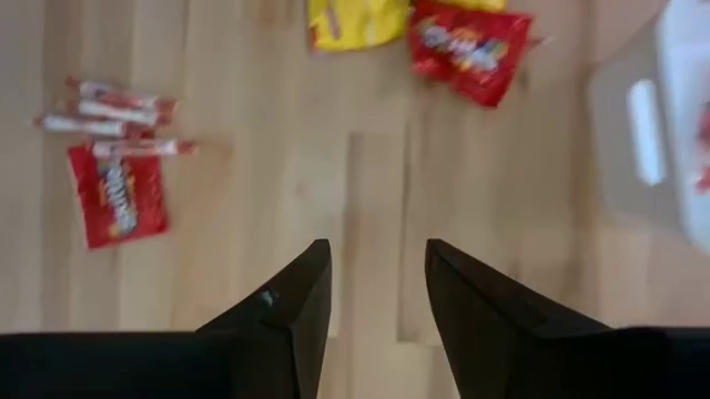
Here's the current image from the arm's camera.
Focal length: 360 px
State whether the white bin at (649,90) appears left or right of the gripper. Right
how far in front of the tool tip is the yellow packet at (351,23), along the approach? 0.197 meters
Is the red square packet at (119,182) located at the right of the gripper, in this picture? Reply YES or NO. NO
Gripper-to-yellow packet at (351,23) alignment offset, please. 0.012 meters left, 0.083 meters up
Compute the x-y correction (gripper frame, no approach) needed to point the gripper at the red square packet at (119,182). 0.194 meters left, 0.031 meters down
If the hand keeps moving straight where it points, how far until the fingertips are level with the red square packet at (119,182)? 0.170 meters
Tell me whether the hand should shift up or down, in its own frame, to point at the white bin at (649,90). Up
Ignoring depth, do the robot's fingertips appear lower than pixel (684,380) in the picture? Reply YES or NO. NO
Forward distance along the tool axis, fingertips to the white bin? 0.105 meters
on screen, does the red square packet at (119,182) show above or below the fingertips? Above
